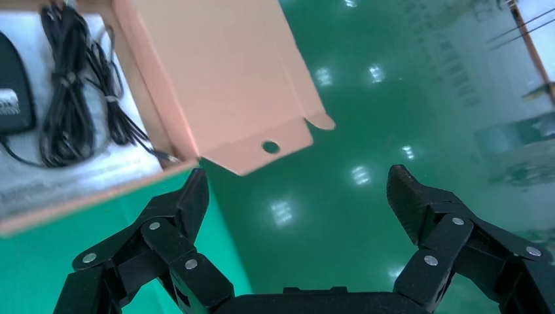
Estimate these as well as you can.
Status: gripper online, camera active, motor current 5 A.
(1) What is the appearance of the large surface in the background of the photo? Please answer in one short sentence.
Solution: It is a glossy green surface that reflects bright lights.
(2) For the point near (13, 91) and point (150, 29), whose distance to the camera is larger? Reply in plain English.
Solution: Of the point near (13, 91) and point (150, 29), the one farther from the camera is point (150, 29).
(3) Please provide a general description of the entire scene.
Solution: An open cardboard box holding bundled black cables and a dark rounded object appears at the upper left. The surroundings are green, with a shiny area showing reflected lights. Two black gripper fingers extend into view from the bottom of the photo.
(4) Tell me how far into the scene the point near (39, 268) sits, measured from the camera. In cm, please. Reply in plain English.
Solution: The distance between the lens and the point near (39, 268) is 26.6 cm.
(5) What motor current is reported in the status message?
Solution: 5 A
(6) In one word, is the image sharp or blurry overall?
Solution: Blurry
(7) Could you tell me how far apart the point near (78, 173) and the point near (13, 91) really are (cm)? Reply in plain English.
Solution: As the crow flies, the point near (78, 173) to the point near (13, 91) is 9.8 cm.
